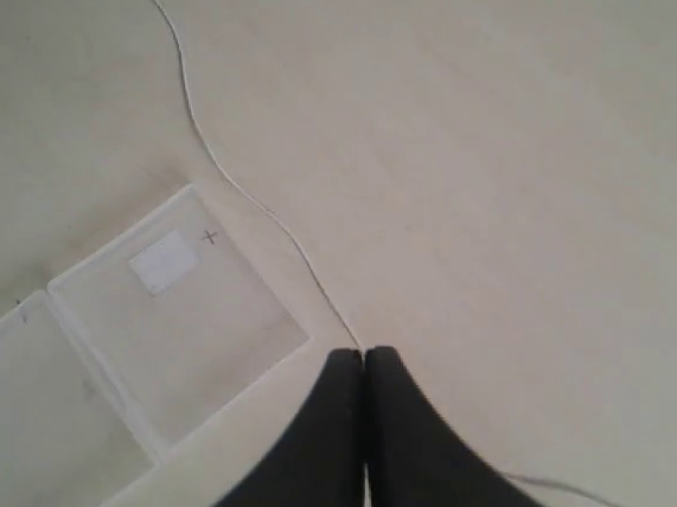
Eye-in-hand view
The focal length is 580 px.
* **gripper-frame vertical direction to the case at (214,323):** down
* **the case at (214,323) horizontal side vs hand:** left
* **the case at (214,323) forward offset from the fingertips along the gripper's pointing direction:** 17.9 centimetres
